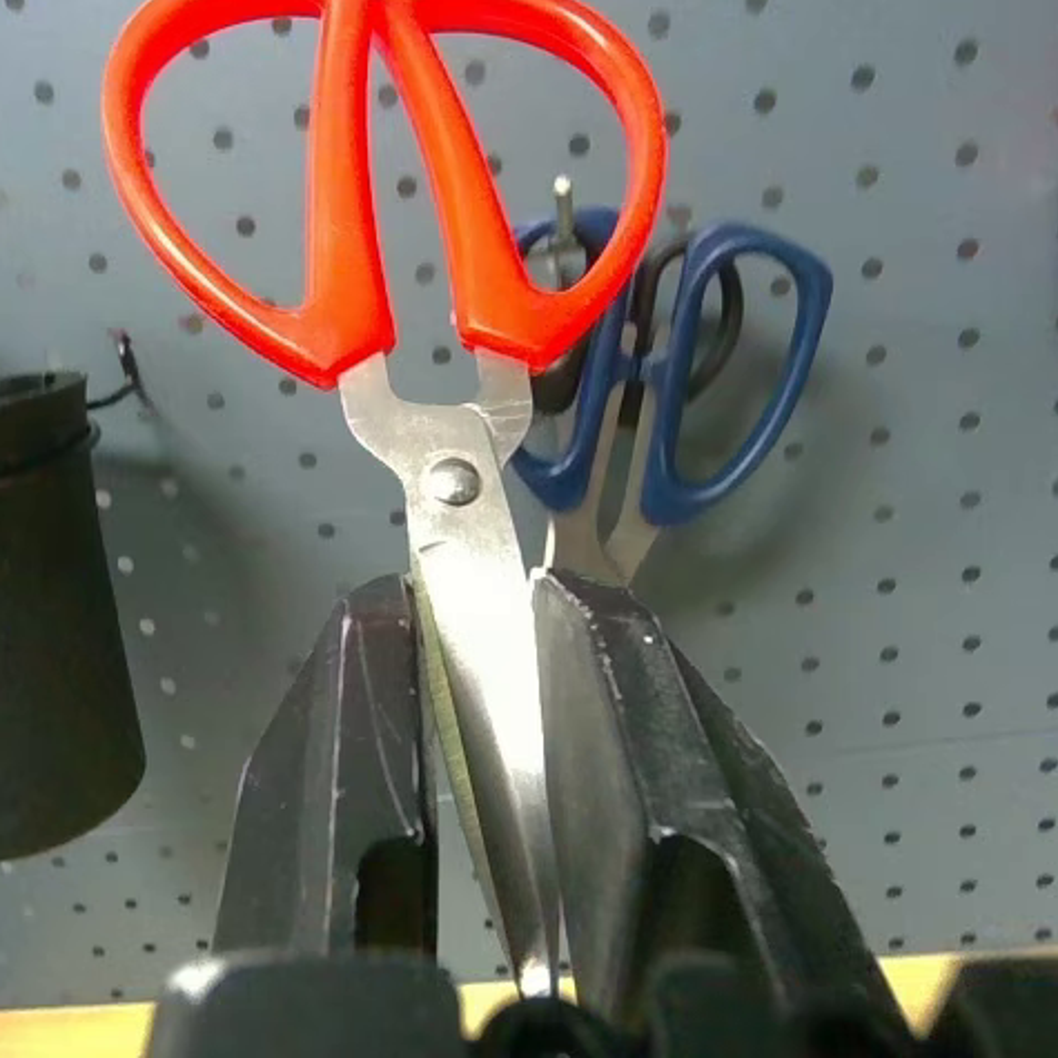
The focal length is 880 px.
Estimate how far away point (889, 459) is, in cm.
25.5
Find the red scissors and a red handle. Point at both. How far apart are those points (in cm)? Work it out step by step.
Red scissors: pixel (444, 451), depth ~ 11.0 cm
Red handle: pixel (317, 339), depth ~ 11.6 cm
Difference in the image plane ~ 2.2 cm
Depth difference = 11.6 - 11.0 = 0.6 cm
Total distance = sqrt(difference in the image plane**2 + depth difference**2) = sqrt(2.2**2 + 0.6**2) = 2.3 cm
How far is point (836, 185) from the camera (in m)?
0.231
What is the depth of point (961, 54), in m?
0.217
